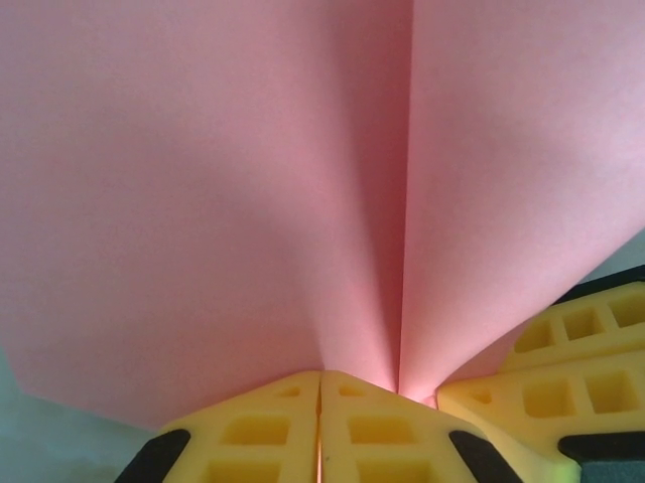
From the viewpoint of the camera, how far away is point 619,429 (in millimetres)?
65

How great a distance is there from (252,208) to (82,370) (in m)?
0.05

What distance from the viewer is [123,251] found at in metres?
0.07

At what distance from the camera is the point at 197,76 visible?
0.227ft

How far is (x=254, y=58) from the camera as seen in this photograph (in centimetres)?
7.1

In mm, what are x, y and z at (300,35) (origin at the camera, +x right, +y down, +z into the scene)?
(-3, -39, 73)

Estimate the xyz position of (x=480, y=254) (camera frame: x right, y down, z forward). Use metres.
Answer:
(0.038, 0.002, 0.092)

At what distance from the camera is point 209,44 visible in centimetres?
6.9

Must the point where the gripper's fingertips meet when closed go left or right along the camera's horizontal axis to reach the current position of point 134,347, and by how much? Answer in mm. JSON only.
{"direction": "left", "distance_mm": 36}

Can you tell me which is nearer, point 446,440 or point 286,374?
point 446,440

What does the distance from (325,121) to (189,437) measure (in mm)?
62

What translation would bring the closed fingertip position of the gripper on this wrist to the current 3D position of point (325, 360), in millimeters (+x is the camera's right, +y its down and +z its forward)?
(1, -7, 1)

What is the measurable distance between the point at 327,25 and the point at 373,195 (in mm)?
35

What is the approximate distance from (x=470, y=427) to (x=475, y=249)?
41mm

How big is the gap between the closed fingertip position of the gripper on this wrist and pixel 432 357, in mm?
29

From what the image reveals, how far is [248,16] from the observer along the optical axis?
69mm

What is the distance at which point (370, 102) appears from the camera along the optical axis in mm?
83

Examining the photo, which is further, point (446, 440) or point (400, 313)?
point (400, 313)

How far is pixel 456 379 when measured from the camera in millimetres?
94

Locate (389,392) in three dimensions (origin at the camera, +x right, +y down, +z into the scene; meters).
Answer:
(0.014, 0.029, 0.077)

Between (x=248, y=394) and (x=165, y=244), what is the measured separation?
0.03 metres

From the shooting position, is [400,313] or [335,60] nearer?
[335,60]

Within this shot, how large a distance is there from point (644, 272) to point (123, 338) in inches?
4.43

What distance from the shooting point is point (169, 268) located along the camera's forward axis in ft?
0.24
